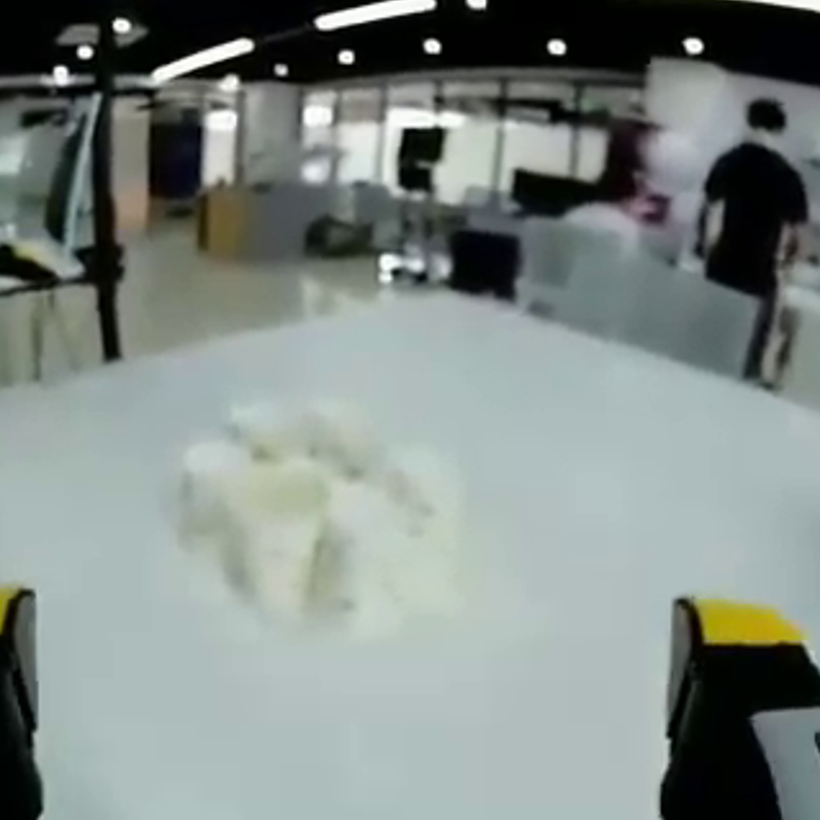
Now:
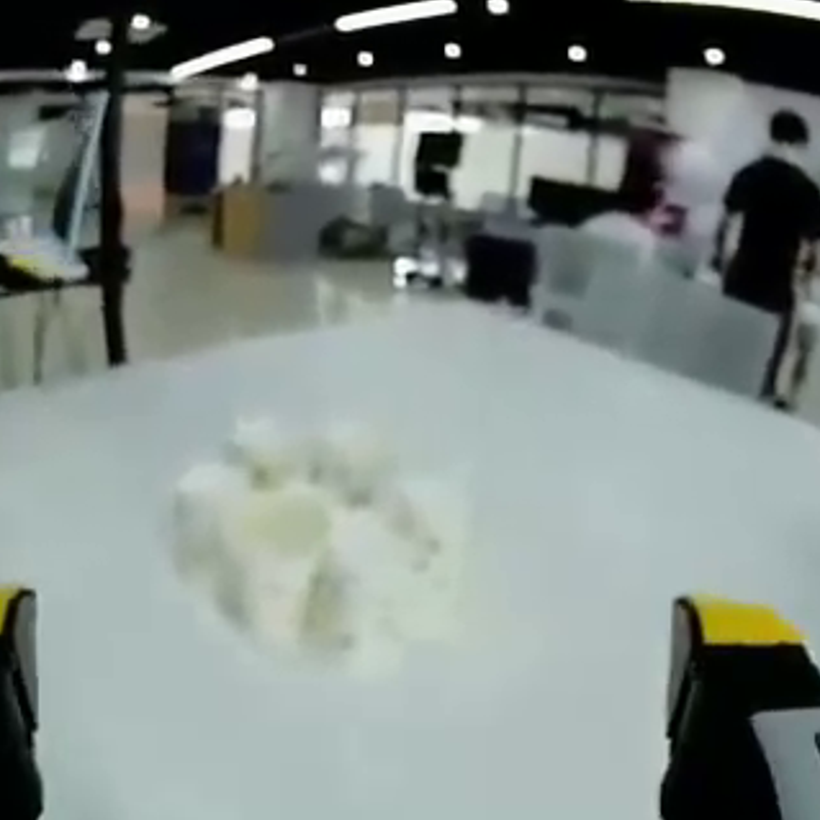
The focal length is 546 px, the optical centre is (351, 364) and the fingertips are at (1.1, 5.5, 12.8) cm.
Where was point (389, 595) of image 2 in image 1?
[387, 558]
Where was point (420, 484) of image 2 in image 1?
[414, 457]
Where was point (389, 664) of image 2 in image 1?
[388, 631]
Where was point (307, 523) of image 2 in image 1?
[307, 494]
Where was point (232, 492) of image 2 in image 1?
[235, 468]
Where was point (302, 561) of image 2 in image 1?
[304, 525]
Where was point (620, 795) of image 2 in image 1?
[617, 777]
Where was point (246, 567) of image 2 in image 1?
[250, 533]
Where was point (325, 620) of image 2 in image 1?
[326, 585]
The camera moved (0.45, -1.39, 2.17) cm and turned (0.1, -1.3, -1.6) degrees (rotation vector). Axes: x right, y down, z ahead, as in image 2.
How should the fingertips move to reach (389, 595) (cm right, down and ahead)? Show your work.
Match in image 1: (387, 558)
Lens distortion: too large to triangulate
Estimated depth: about 30.0 cm
Right of the camera: about 2.2 cm
Down from the camera: about 13.6 cm
Offset = (right, down, depth) - fingertips = (2.2, 13.6, 30.0) - (1.1, 5.5, 12.8) = (1.1, 8.1, 17.2) cm
Would the fingertips close on that exact spot? no
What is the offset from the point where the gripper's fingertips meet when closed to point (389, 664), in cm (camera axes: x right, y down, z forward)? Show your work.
Match in image 1: (388, 631)
Lens distortion: too large to triangulate
Estimated depth: about 31.9 cm
Right of the camera: about 2.5 cm
Down from the camera: about 19.7 cm
Offset = (right, down, depth) - fingertips = (2.5, 19.7, 31.9) - (1.1, 5.5, 12.8) = (1.4, 14.2, 19.1) cm
Would the fingertips close on that exact spot? no
